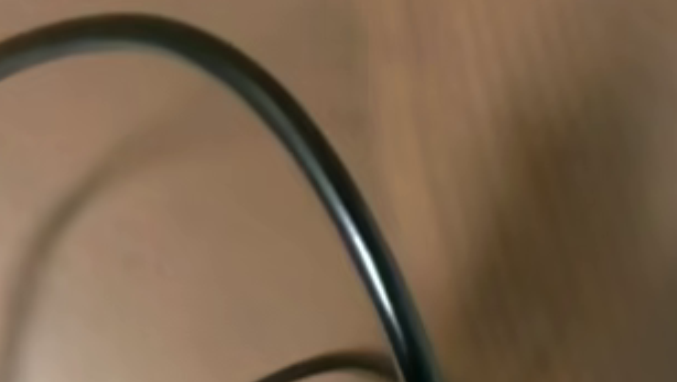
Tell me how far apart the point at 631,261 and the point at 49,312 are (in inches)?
7.29

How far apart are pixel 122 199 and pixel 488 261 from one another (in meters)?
0.112

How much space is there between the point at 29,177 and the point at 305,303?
0.266ft

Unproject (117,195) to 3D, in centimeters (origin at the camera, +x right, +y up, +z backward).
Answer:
(-6.0, -0.2, -21.0)

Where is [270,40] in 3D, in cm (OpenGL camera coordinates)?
(-2.0, 4.5, -22.8)

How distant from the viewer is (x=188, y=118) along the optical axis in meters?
0.218

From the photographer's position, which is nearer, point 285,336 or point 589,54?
point 285,336

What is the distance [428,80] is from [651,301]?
0.111m

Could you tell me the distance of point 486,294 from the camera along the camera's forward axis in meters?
0.228

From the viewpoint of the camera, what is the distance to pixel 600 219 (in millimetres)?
243

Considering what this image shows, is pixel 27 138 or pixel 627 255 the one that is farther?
pixel 627 255

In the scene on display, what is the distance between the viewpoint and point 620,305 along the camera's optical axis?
0.785 feet

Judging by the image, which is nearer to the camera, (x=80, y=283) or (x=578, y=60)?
(x=80, y=283)

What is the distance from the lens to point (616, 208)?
0.805 feet

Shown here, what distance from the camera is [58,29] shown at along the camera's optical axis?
0.214 m

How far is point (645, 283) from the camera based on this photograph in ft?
0.796

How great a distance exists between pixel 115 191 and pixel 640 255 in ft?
0.569

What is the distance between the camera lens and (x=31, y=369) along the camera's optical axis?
197 millimetres

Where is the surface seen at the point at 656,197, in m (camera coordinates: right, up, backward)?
(0.116, -0.002, -0.250)

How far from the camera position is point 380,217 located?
8.85 inches

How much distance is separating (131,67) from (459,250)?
4.38 inches
